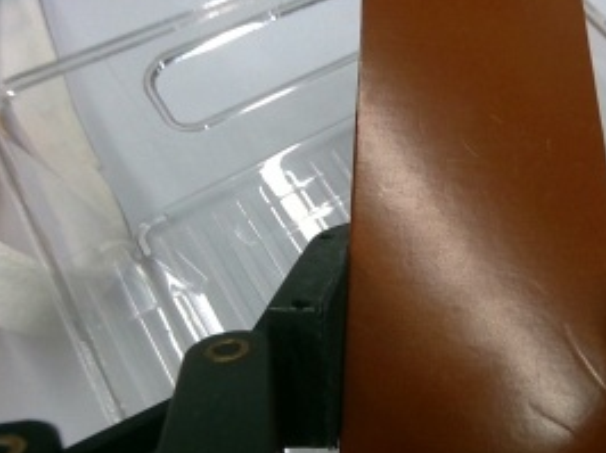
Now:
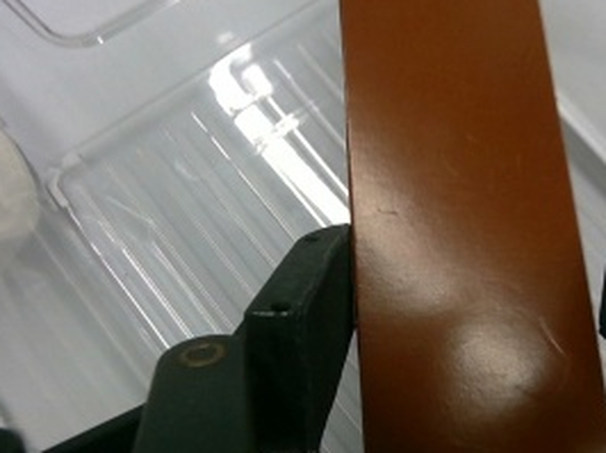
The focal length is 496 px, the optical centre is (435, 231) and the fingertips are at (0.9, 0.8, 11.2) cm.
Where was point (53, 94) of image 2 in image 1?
[156, 165]
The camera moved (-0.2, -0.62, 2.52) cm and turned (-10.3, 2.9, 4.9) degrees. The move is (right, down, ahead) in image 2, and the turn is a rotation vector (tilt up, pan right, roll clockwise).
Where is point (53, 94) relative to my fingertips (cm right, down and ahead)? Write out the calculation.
Match in image 1: (156, 165)
Lens distortion: small
Without the rotation = (156, 165) rotated by (10.3, -2.9, -4.9) degrees = (102, 95)
Shift in x = 102 − 53 = 49 px
Pixels from centre = 102 − 435 = -333 px
Depth = (focal length × move right − pixels from centre × move ahead) ÷ shift = (496 × (-0.2) − (-333) × 2.52) ÷ 49 = (-99.2 − (-839.16)) ÷ 49 = 739.96 ÷ 49 = 15.1 cm
Right of the camera ≈ -11.8 cm
Down from the camera ≈ -4.2 cm
Offset = (right, down, depth) − fingertips = (-11.8, -4.2, 15.1) − (0.9, 0.8, 11.2) = (-12.7, -5.0, 3.9) cm
Between the fingers? no
